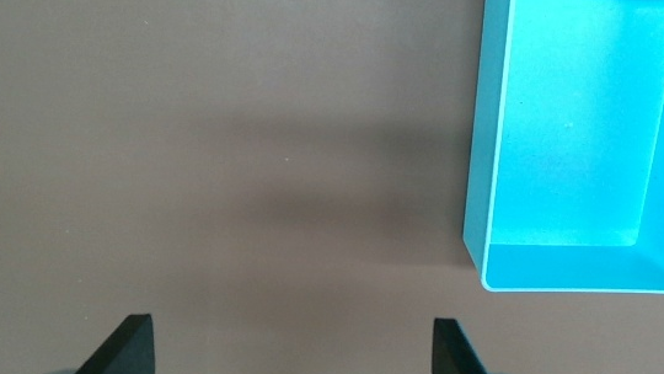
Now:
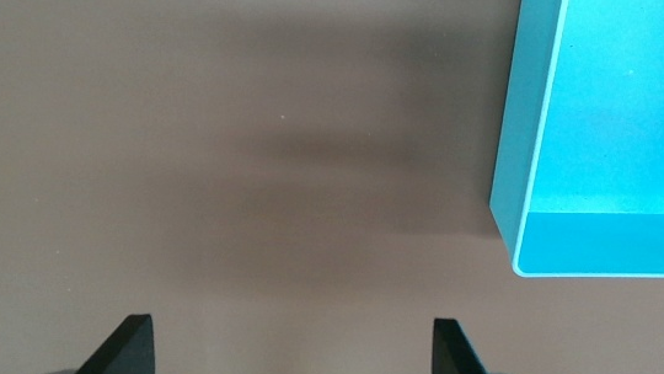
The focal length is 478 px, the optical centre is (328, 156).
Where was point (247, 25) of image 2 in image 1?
[260, 83]
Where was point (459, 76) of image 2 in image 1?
[432, 127]
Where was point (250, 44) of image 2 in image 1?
[261, 99]
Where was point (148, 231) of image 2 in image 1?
[163, 260]
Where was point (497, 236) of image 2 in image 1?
[471, 266]
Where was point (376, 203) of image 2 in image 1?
[365, 236]
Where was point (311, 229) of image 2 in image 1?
[308, 259]
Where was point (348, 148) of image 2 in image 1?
[341, 186]
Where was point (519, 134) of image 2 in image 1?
[481, 172]
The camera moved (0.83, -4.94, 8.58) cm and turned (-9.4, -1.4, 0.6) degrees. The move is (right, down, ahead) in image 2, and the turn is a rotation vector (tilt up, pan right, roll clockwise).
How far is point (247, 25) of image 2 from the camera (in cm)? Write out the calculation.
In image 1: (260, 83)
Lens distortion: small
Corrected for the turn = (260, 83) rotated by (9.4, 1.4, -0.6) degrees = (268, 1)
Shift in y = 1 - 25 = -24 px
Pixels from centre = 1 - 156 = -155 px
Depth = (focal length * move down - pixels from centre * move ahead) / shift = (478 * (-4.94) - (-155) * 8.58) / (-24) = (-2361.32 - (-1329.9)) / (-24) = -1031.42 / (-24) = 43.0 cm
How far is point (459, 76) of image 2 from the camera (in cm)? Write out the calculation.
In image 1: (432, 127)
Lens distortion: small
Corrected for the turn = (432, 127) rotated by (9.4, 1.4, -0.6) degrees = (446, 45)
Shift in y = 45 - 76 = -31 px
Pixels from centre = 45 - 156 = -111 px
Depth = (focal length * move down - pixels from centre * move ahead) / shift = (478 * (-4.94) - (-111) * 8.58) / (-31) = (-2361.32 - (-952.38)) / (-31) = -1408.94 / (-31) = 45.4 cm
